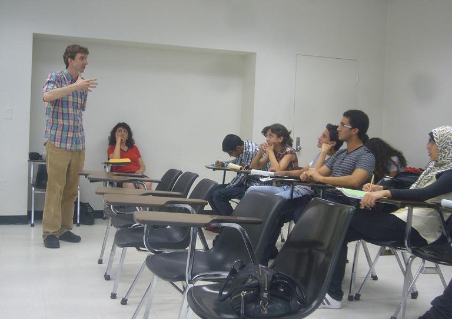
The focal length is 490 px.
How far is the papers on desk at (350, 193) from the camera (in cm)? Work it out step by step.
Endpoints: (335, 188), (365, 193)
Physical size ≈ 16.8 cm
Size in pixels = √((365 − 335)² + (193 − 188)²) = 30 px
Depth = focal length × physical size / size in pixels = 490 × 16.8 / 30 = 274.4 cm
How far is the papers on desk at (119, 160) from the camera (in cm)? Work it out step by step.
Endpoints: (108, 160), (130, 160)
Physical size ≈ 22.8 cm
Size in pixels = 130 − 108 = 22 px
Depth = focal length × physical size / size in pixels = 490 × 22.8 / 22 = 507.8 cm
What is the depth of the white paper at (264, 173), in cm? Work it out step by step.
Endpoints: (250, 171), (274, 175)
Physical size ≈ 18.6 cm
Size in pixels = √((274 − 250)² + (175 − 171)²) = 24 px
Depth = focal length × physical size / size in pixels = 490 × 18.6 / 24 = 379.8 cm
